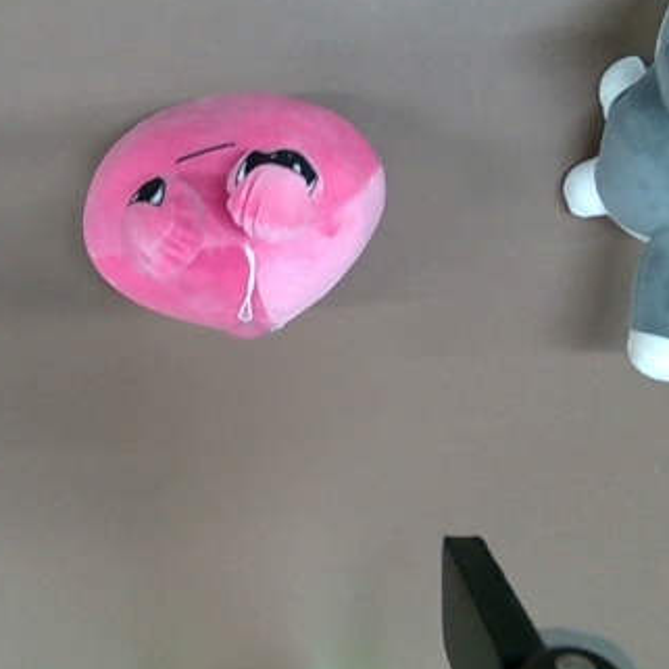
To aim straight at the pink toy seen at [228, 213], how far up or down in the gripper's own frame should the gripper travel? Jog 5.3 cm up.
